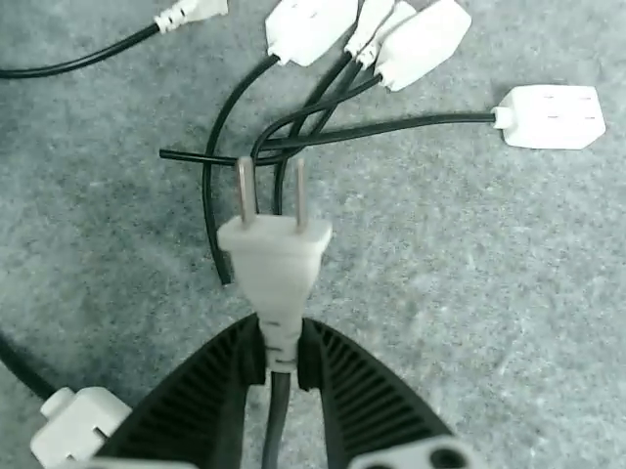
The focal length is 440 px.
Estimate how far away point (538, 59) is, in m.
0.258
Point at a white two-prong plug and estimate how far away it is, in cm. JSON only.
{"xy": [273, 256], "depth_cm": 9.4}
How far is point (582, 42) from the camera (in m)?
0.266
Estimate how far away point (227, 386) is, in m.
0.094
